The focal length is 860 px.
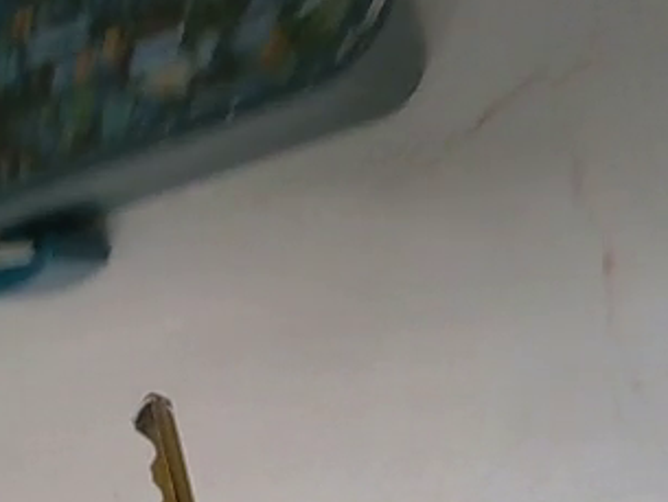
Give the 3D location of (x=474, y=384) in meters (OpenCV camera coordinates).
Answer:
(0.027, 0.026, 0.171)

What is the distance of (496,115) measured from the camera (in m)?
0.167

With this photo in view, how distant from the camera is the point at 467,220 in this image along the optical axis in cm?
16.9

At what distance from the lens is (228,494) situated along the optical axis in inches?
7.11

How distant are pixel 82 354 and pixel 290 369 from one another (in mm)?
47

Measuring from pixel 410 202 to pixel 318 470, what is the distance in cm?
5.7

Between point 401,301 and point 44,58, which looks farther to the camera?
point 401,301

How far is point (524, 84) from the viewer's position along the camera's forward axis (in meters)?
0.166

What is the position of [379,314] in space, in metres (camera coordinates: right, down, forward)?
(0.009, 0.013, 0.173)

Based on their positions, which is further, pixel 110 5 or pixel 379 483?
pixel 379 483

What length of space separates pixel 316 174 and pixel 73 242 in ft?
0.163

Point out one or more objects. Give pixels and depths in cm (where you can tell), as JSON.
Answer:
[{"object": "tabletop", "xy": [636, 220], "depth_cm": 16.4}, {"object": "padlock", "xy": [27, 259], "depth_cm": 15.3}, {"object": "key", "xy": [167, 481]}]

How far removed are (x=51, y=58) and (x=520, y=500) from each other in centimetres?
12.2

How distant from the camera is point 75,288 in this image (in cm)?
18.3

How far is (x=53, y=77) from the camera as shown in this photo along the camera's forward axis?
102 mm

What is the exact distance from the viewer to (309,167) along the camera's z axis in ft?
0.568

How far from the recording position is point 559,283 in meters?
0.167
